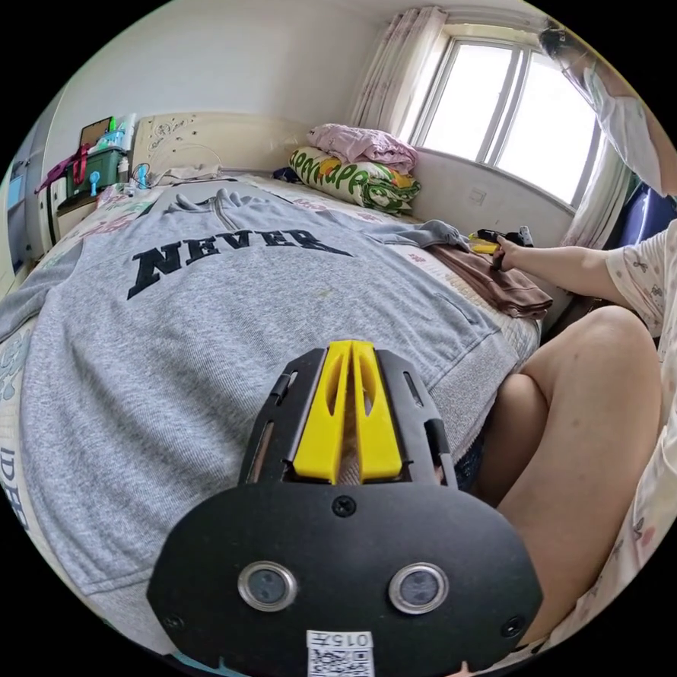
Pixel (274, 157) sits 182.3 cm from the camera.
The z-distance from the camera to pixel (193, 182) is 112.9 cm.
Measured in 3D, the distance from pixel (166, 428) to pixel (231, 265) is 25.0 cm.
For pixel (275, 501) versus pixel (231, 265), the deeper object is pixel (231, 265).
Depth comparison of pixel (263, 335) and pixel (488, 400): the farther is pixel (488, 400).
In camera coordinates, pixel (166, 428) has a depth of 11.8 cm.
